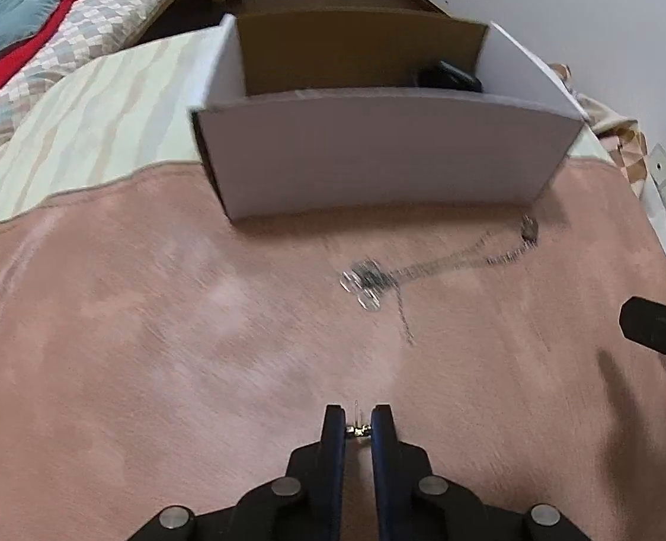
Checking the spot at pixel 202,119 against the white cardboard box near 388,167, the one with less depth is the spot at pixel 202,119.
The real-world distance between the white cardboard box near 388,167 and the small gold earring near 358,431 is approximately 11.6 cm.
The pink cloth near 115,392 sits 13.5 cm from the camera.
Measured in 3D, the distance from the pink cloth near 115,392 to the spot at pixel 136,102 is 23.9 cm.
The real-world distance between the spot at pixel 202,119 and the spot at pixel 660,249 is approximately 30.0 cm.
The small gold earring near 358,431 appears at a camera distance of 12.7 cm.
